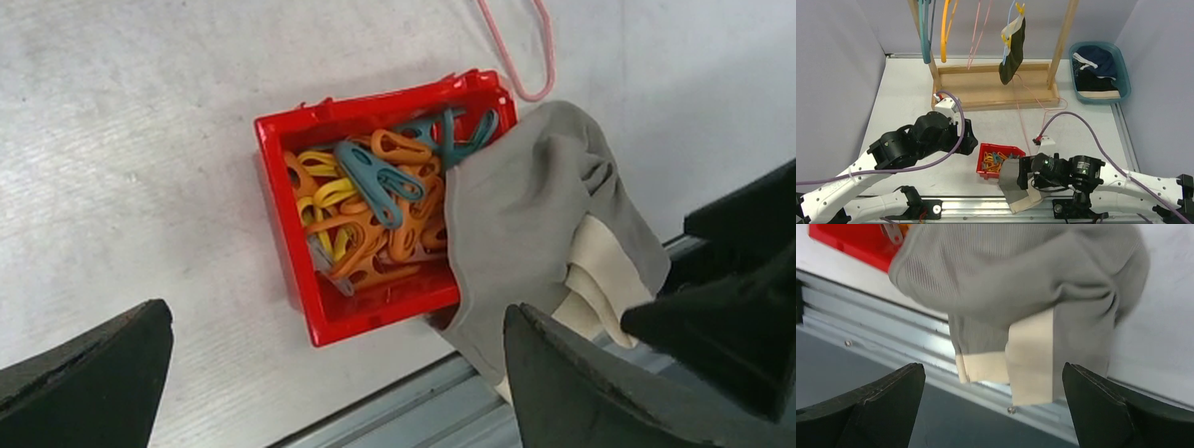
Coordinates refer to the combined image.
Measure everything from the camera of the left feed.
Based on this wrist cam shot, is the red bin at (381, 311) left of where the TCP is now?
no

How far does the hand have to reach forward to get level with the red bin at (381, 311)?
about 9.9 centimetres

